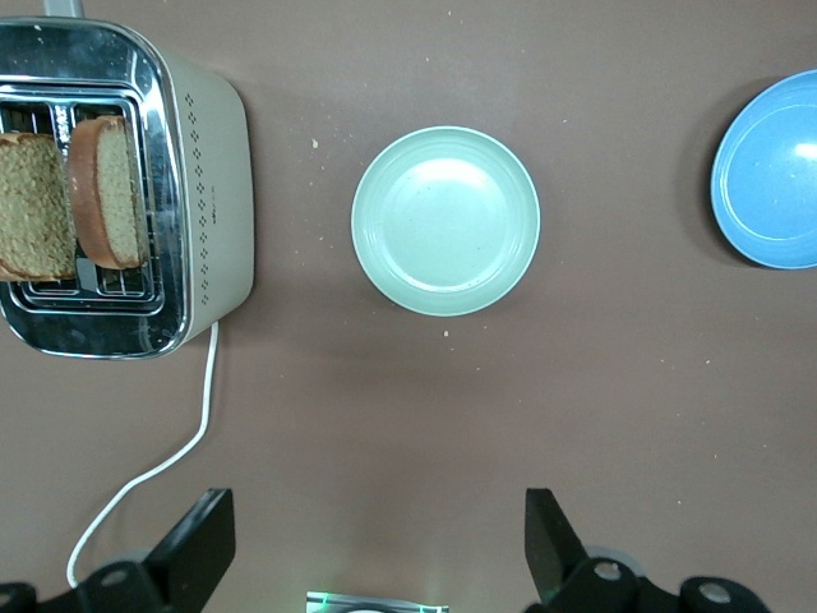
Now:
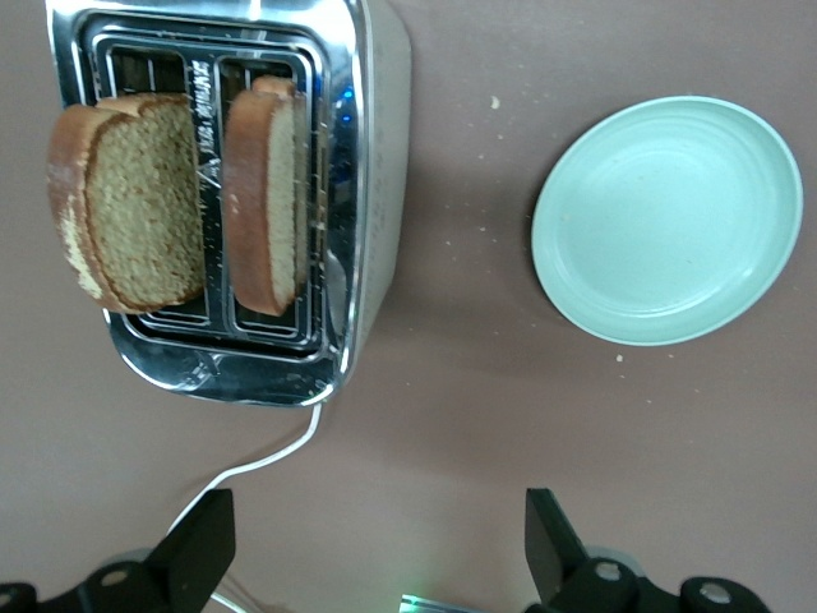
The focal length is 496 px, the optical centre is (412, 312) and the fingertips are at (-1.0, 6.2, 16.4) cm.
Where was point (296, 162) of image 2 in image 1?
[130, 168]
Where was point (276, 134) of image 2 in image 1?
[106, 143]
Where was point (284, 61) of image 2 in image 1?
[116, 104]
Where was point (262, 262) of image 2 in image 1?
[99, 224]
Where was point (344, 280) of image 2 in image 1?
[172, 248]
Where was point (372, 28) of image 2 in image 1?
[173, 81]
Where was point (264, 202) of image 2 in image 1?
[96, 183]
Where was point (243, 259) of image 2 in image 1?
[84, 221]
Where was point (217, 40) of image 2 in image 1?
[72, 93]
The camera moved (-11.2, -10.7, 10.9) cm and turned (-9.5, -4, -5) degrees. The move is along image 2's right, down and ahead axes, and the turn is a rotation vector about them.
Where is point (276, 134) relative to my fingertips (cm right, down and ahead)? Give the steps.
Match in image 1: (106, 143)
Lens distortion: small
Corrected for the turn = (106, 143) rotated by (9.5, 4, 5) degrees = (150, 28)
Disparity in x = 150 − 276 = -126 px
Pixels from centre = 150 − 412 = -262 px
Depth = (focal length × move right − pixels from centre × move ahead) ÷ disparity = (496 × (-11.2) − (-262) × 10.9) ÷ (-126) = (-5555.2 − (-2855.8)) ÷ (-126) = -2699.4 ÷ (-126) = 21.4 cm
Right of the camera = (x − centre x) × depth ÷ focal length = (276 − 412) × 21.4 ÷ 496 = -5.9 cm
Down from the camera = (y − centre y) × depth ÷ focal length = (134 − 312) × 21.4 ÷ 496 = -7.7 cm
Offset = (right, down, depth) − fingertips = (-5.9, -7.7, 21.4) − (-1.0, 6.2, 16.4) = (-4.9, -13.9, 5.0) cm
Between the fingers? no
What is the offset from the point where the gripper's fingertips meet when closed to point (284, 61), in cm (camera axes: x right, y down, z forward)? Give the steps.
Match in image 1: (116, 104)
Lens distortion: small
Corrected for the turn = (116, 104) rotated by (9.5, 4, 5) degrees = (160, -16)
Disparity in x = 160 − 284 = -124 px
Pixels from centre = 160 − 412 = -252 px
Depth = (focal length × move right − pixels from centre × move ahead) ÷ disparity = (496 × (-11.2) − (-252) × 10.9) ÷ (-124) = (-5555.2 − (-2746.8)) ÷ (-124) = -2808.4 ÷ (-124) = 22.6 cm
Right of the camera = (x − centre x) × depth ÷ focal length = (284 − 412) × 22.6 ÷ 496 = -5.8 cm
Down from the camera = (y − centre y) × depth ÷ focal length = (61 − 312) × 22.6 ÷ 496 = -11.4 cm
Offset = (right, down, depth) − fingertips = (-5.8, -11.4, 22.6) − (-1.0, 6.2, 16.4) = (-4.8, -17.6, 6.2) cm
Between the fingers? no
